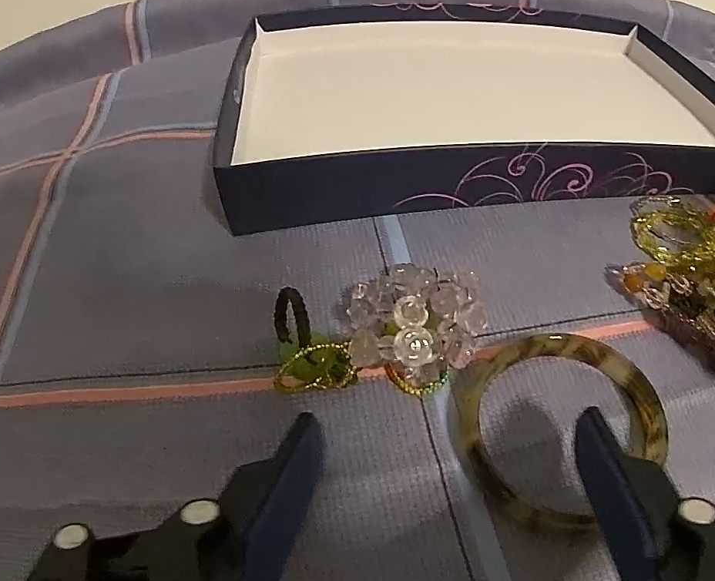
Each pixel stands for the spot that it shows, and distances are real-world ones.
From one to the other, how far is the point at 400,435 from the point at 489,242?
0.085 m

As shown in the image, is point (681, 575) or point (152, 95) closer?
point (681, 575)

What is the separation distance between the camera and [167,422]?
0.132 m

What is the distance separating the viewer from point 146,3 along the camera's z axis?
31.5 centimetres

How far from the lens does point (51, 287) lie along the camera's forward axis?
0.169 m

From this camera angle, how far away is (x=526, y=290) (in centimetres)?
15.8

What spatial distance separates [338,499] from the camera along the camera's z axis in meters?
0.116

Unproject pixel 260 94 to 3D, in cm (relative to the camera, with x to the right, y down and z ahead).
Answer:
(-6.1, -11.3, 25.7)

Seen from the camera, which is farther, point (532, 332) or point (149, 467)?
point (532, 332)

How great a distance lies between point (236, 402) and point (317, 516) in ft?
0.139

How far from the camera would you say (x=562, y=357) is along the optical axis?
0.458 feet

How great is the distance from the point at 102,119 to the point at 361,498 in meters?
0.269

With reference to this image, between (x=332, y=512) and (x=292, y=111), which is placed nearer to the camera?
(x=332, y=512)

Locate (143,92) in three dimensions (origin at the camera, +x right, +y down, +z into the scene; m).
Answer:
(-0.147, -0.129, 0.272)

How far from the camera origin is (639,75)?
0.285 m

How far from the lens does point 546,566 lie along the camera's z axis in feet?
0.325

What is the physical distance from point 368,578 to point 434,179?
137mm
